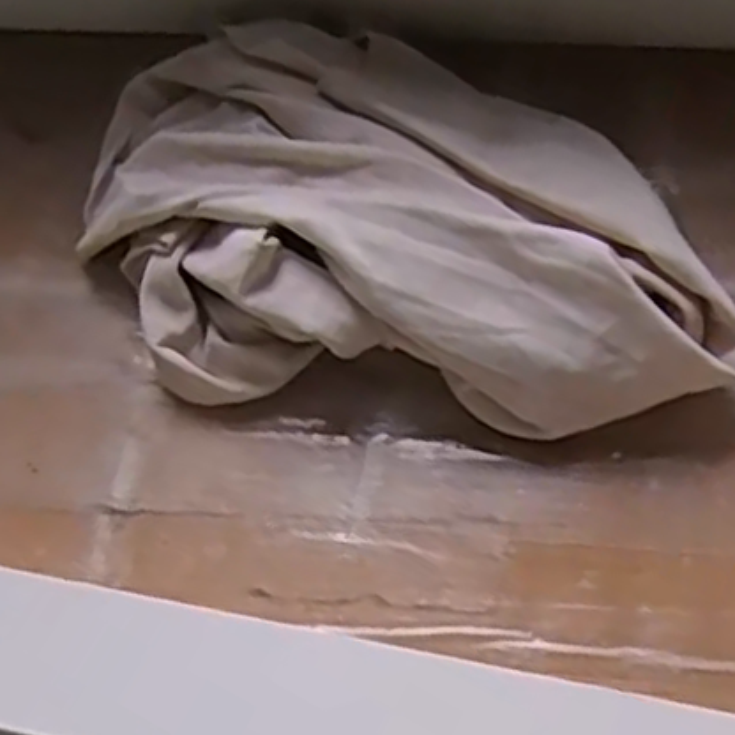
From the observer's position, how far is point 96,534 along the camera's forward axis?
33.7 cm

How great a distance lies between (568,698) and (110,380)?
0.174 meters

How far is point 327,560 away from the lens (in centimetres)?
32.4

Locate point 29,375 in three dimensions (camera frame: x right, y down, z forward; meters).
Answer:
(-0.110, 0.002, 0.366)

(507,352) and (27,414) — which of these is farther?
(27,414)

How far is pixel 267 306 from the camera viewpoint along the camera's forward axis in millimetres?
328

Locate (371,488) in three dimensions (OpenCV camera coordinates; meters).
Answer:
(0.001, 0.036, 0.332)

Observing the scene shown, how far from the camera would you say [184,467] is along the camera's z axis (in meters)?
0.343

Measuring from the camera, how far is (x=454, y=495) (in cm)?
32.6

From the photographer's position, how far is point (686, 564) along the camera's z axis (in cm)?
31.0

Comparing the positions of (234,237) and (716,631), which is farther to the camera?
(234,237)

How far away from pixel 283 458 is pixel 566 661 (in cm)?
10.4

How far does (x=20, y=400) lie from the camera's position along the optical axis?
362mm

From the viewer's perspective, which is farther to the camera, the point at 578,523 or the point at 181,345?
the point at 181,345

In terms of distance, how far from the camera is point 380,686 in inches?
11.28

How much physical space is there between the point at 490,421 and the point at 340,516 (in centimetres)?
5.3

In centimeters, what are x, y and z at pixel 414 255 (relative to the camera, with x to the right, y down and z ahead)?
(1.4, -3.3, 32.3)

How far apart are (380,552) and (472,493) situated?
32mm

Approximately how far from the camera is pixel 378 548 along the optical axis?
324mm

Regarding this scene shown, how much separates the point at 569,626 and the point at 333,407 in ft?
0.325

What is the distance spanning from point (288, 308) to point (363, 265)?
0.084 ft
